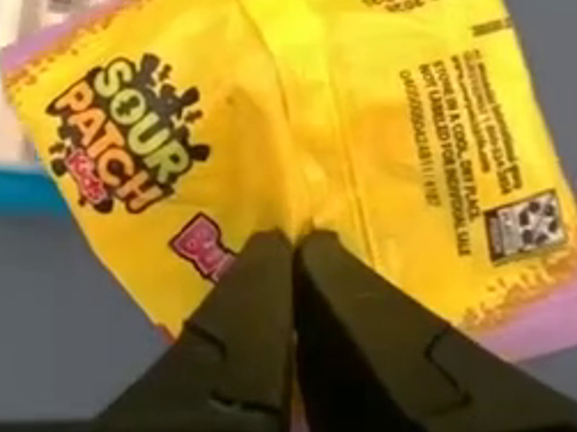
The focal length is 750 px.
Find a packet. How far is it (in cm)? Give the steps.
Pixel: (368, 129)
Opposite edges: (107, 263), (532, 94)
Size in pixels = √((532 − 107)² + (263 − 94)²) = 457 px
Physical size ≈ 7.0 cm
Depth = focal length × physical size ÷ size in pixels = 750 × 7.0 ÷ 457 = 11.5 cm
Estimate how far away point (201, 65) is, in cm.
10.7
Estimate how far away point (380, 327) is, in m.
0.075
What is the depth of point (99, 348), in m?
0.170
